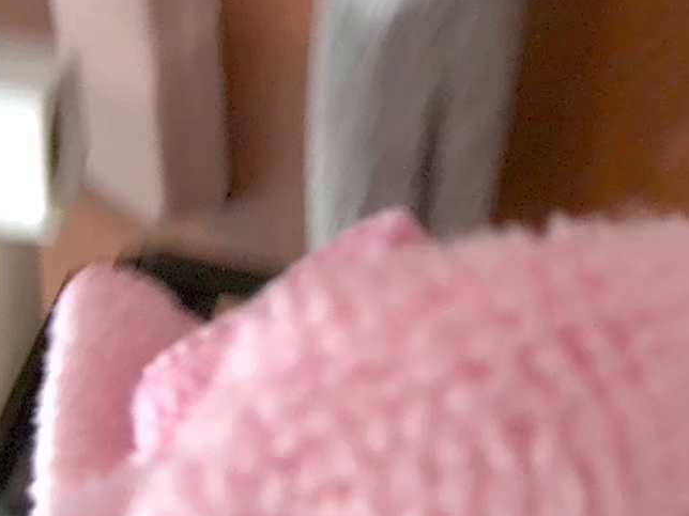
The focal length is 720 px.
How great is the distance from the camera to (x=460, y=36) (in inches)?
5.74

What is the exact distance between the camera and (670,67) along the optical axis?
5.90 inches

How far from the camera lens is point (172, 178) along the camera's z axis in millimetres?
297

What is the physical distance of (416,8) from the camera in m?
0.143

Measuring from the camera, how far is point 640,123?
15.8cm

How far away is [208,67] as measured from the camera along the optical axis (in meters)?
0.284

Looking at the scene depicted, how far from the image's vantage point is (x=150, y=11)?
0.881 feet

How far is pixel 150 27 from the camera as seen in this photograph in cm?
27.1

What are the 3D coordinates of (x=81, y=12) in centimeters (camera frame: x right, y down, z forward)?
(-9.2, -8.1, 29.4)

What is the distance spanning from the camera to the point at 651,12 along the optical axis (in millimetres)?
151

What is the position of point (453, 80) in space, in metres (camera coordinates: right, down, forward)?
(0.023, -0.033, 0.150)
